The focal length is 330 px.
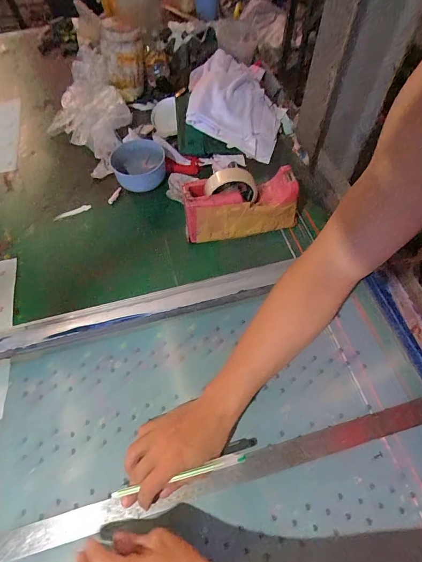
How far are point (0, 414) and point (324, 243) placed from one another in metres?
0.505

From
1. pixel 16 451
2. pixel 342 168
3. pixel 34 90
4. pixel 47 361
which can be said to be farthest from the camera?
pixel 34 90

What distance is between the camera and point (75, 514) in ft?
1.369

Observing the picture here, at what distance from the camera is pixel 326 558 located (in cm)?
38.5

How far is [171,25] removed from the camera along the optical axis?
907mm

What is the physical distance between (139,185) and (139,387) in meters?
0.395

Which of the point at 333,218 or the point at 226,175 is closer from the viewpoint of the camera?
the point at 333,218

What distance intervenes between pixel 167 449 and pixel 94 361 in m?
0.191

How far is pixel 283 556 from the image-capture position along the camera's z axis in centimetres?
38.9

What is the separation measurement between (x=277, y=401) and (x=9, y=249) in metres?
0.550

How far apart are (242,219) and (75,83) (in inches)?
21.72

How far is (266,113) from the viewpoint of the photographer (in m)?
0.746

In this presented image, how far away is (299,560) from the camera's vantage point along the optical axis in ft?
1.268

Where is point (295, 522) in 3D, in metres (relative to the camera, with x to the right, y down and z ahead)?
(0.102, 0.293, 0.405)

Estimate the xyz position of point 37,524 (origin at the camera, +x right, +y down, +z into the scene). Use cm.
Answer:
(-21.4, 30.0, 41.3)

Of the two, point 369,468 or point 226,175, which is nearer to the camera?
point 369,468

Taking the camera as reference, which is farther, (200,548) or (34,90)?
(34,90)

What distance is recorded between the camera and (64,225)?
0.661m

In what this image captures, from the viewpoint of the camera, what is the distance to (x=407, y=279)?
527mm

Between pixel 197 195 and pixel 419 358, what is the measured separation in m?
0.417

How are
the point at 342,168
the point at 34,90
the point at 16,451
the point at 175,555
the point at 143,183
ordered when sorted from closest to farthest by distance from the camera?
1. the point at 175,555
2. the point at 16,451
3. the point at 143,183
4. the point at 342,168
5. the point at 34,90

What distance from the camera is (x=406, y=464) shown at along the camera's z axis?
1.415ft

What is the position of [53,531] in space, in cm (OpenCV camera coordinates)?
(-19.2, 30.6, 40.8)
